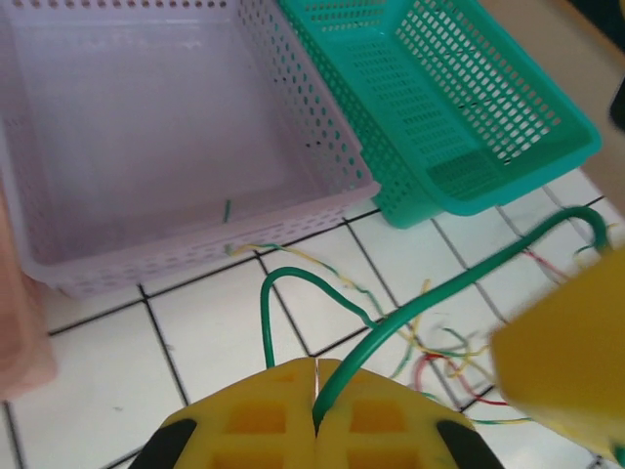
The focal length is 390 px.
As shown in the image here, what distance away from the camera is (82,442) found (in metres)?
0.25

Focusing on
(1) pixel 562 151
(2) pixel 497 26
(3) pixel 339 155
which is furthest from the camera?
(2) pixel 497 26

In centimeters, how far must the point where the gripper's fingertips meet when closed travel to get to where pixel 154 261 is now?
21.1

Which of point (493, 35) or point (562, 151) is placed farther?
point (493, 35)

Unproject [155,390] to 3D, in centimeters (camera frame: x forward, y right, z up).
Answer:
(27.6, -11.1, -11.0)

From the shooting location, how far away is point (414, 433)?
0.200 ft

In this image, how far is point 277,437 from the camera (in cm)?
6.0

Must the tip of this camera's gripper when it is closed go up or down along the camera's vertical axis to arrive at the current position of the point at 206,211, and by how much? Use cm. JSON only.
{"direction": "up", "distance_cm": 5.7}

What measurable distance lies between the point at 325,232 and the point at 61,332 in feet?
0.76

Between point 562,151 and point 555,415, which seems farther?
point 562,151

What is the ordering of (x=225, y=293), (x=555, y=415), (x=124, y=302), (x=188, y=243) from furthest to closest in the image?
1. (x=225, y=293)
2. (x=124, y=302)
3. (x=188, y=243)
4. (x=555, y=415)

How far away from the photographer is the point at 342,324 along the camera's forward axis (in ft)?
1.11

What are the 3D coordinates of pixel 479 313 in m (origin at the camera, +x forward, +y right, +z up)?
(0.387, 0.169, -0.077)

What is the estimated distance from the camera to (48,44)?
0.39 metres

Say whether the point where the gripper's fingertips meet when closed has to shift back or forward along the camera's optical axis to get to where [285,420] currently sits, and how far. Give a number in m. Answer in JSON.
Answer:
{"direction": "back", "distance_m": 0.028}

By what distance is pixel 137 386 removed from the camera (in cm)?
27.4

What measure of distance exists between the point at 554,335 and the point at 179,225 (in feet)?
1.03

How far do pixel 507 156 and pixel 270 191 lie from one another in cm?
30.7

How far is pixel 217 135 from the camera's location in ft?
1.29

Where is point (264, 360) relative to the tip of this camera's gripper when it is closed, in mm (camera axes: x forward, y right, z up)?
(213, -38, -64)

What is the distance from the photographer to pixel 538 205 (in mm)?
489

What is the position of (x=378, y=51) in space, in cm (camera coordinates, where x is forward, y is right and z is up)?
(54.3, 9.6, 26.2)

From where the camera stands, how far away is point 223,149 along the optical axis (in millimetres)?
388

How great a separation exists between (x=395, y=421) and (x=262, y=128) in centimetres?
38.2

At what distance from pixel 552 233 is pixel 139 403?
1.591ft

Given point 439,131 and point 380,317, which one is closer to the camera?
point 380,317

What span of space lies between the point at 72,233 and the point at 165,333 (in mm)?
112
